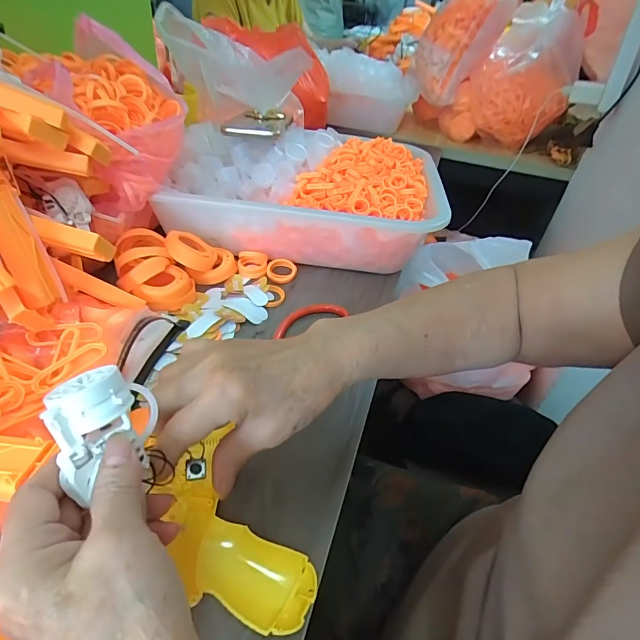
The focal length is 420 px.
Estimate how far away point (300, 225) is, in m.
0.496
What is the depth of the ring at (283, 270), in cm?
50.5
